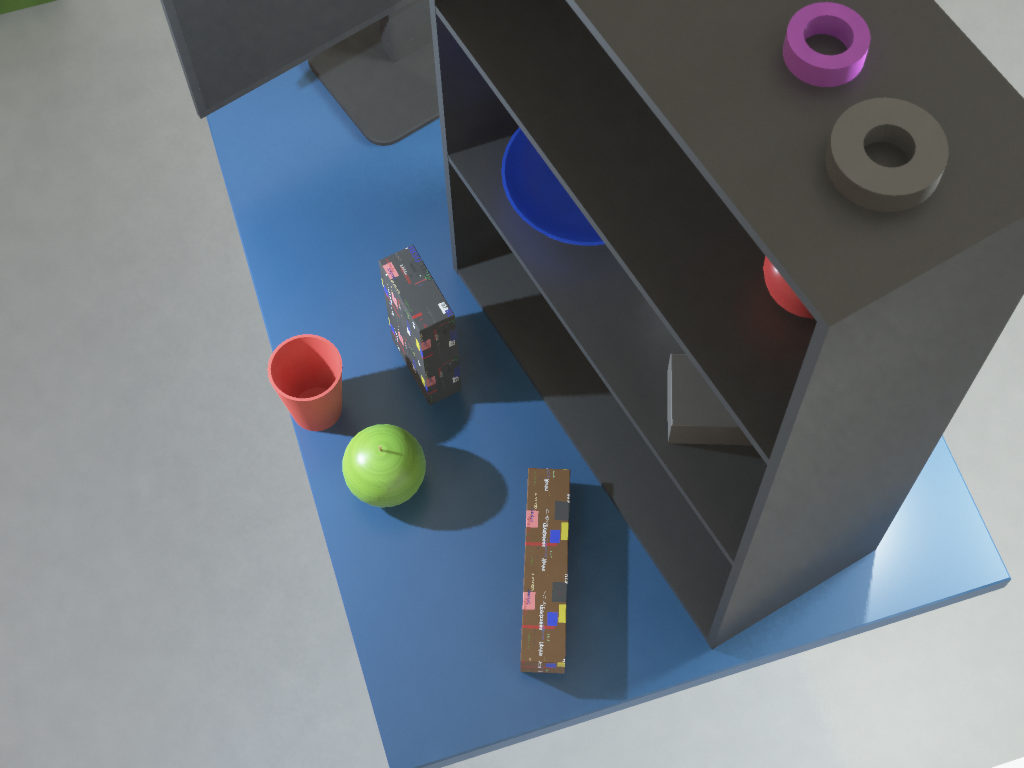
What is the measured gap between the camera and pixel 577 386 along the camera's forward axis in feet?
5.45

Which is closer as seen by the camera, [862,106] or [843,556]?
[862,106]

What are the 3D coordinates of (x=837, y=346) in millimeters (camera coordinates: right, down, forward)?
(201, -23, 974)

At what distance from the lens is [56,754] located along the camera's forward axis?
2.43m

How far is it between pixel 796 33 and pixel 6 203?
216.8 cm

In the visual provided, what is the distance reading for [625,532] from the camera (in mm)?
1600

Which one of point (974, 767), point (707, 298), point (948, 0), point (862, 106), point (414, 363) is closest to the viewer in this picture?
point (862, 106)

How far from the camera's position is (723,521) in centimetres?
135.6

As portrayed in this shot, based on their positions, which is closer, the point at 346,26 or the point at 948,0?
the point at 346,26

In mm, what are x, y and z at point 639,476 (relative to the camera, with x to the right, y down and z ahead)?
(131, 95, 1616)

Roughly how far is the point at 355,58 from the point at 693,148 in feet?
3.08

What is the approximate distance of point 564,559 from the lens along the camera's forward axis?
1.55 meters

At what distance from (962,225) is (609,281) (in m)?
0.53

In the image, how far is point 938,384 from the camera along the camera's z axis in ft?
3.89

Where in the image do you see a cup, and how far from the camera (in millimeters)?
(308, 378), 1654 millimeters

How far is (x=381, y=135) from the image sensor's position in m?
1.80

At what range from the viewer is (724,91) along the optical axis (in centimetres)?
101.0

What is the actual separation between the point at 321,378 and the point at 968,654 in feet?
4.30
